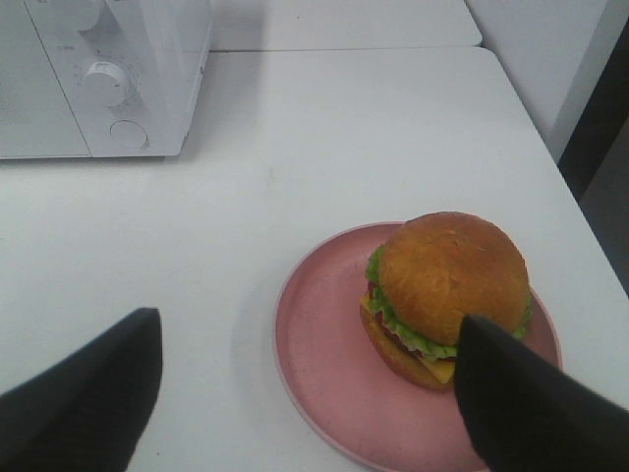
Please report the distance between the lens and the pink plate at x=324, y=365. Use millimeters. 369 millimeters
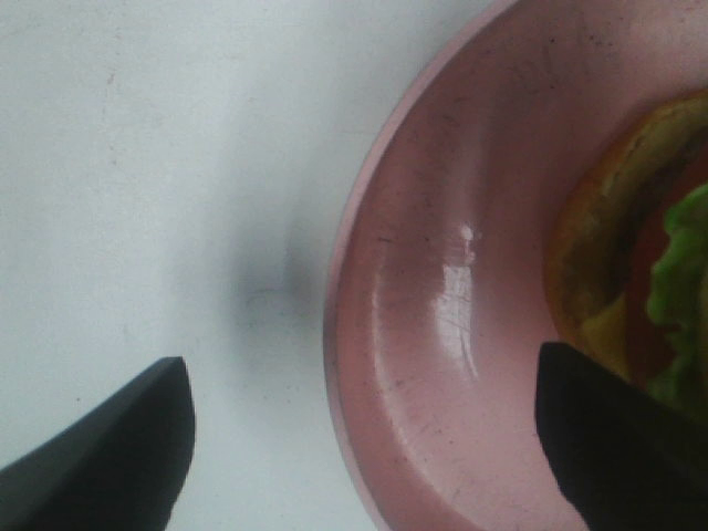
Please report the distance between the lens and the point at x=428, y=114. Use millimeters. 143 millimeters
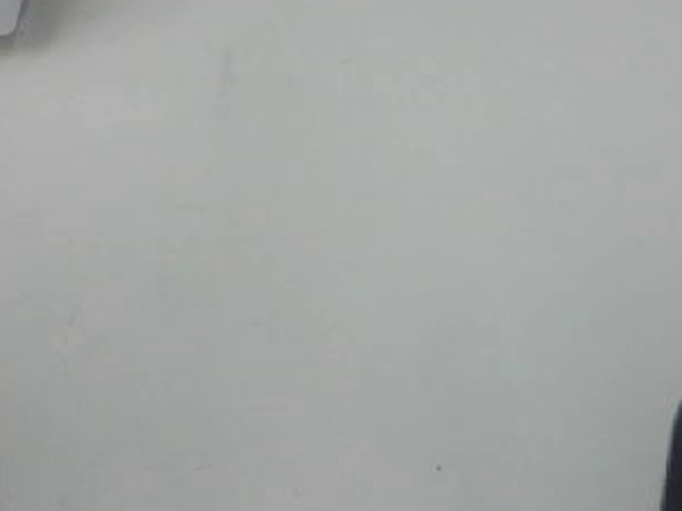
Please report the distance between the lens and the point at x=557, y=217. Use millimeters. 452 millimeters
